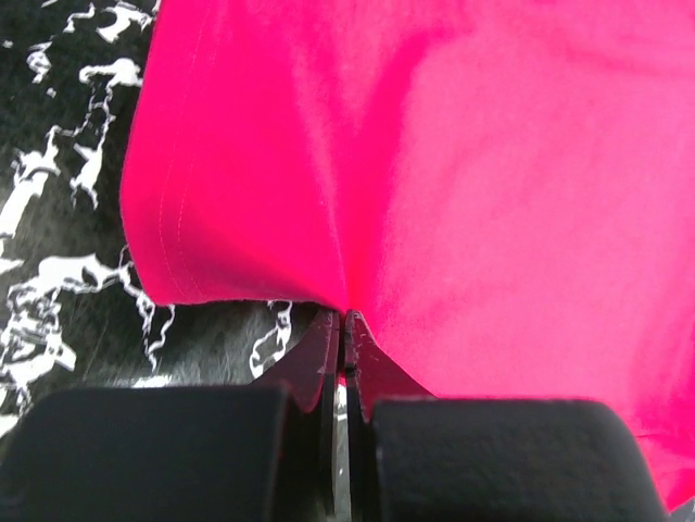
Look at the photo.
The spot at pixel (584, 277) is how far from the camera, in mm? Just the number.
304

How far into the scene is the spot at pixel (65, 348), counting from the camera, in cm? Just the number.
15.7

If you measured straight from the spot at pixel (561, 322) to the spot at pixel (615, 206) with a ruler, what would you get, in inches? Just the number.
3.9

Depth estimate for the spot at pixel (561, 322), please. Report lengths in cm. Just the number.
29.8

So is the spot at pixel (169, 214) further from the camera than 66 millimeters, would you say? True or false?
True

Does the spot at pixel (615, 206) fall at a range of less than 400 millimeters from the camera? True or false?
True

